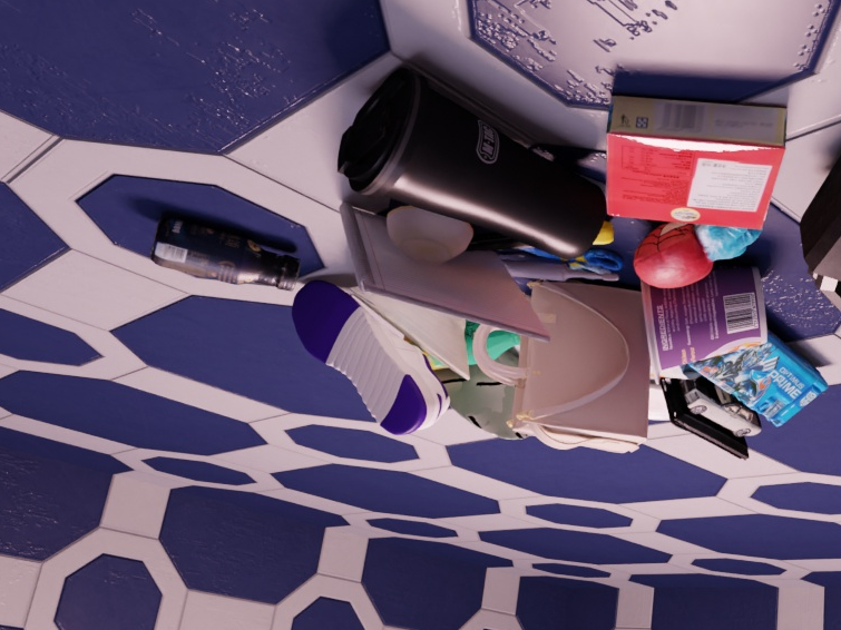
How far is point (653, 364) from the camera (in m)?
1.30
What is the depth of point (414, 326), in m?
1.18
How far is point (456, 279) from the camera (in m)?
0.98
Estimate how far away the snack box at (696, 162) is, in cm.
87.5
